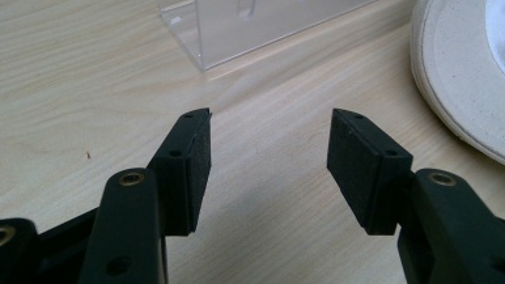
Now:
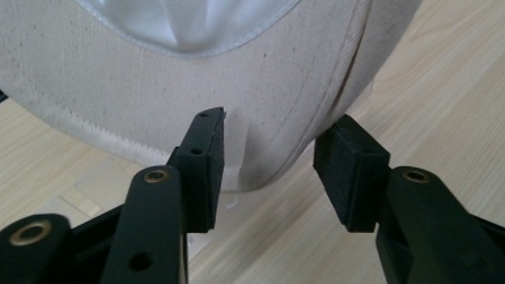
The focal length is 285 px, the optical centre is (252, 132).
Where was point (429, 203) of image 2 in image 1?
on the gripper
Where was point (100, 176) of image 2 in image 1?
out of view
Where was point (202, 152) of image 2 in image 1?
on the gripper
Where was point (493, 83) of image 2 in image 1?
out of view
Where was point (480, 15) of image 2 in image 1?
out of view
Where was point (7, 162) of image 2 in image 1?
out of view
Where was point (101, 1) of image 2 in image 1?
out of view
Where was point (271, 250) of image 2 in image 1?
[398, 32]
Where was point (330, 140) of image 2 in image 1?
on the gripper
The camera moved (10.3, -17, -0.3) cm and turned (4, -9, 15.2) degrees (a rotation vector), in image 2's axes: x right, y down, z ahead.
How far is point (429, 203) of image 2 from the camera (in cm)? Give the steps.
In image 1: it moves with the camera, so can't triangulate
Estimated depth ≈ 6.4 cm
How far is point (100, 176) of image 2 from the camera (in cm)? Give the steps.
In image 1: out of view, so can't triangulate
Estimated depth ≈ 26.6 cm
